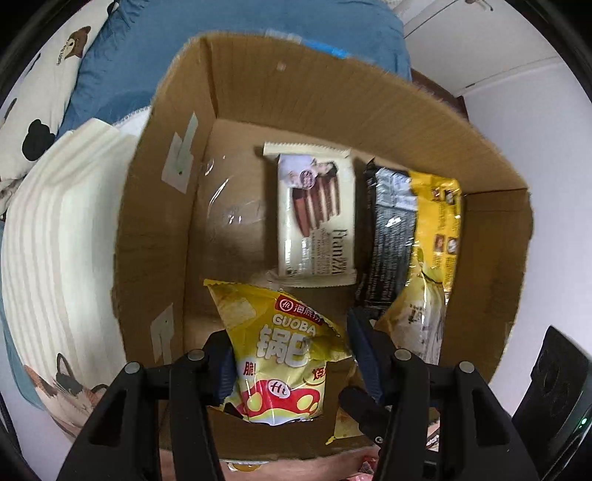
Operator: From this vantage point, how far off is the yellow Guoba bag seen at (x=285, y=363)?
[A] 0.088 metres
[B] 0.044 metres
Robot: A
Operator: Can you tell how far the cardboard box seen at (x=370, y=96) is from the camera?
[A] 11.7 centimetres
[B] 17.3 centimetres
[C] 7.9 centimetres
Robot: A
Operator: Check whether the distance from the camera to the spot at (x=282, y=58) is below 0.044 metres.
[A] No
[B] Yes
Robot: A
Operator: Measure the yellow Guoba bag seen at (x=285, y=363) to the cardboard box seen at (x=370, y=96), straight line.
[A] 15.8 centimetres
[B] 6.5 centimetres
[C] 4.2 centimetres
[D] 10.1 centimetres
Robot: A
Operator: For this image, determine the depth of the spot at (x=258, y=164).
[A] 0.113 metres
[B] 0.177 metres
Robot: B
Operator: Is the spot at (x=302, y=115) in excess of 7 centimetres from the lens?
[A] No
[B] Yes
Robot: B
